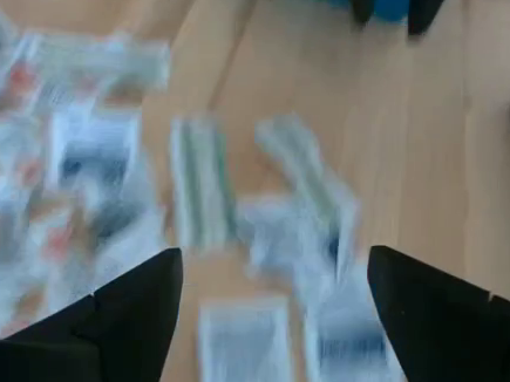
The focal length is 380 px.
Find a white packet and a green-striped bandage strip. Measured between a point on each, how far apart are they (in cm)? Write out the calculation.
White packet: at (244, 340), depth: about 20.0 cm
Green-striped bandage strip: at (205, 216), depth: about 22.7 cm
Difference across the image: about 6.8 cm
Depth difference = 22.7 - 20.0 = 2.7 cm
Straight-line distance = sqrt(difference across the image^2 + depth difference^2) = sqrt(6.8^2 + 2.7^2) = 7.3 cm
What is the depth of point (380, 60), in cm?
31.6
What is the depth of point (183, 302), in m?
0.204
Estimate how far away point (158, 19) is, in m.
0.292
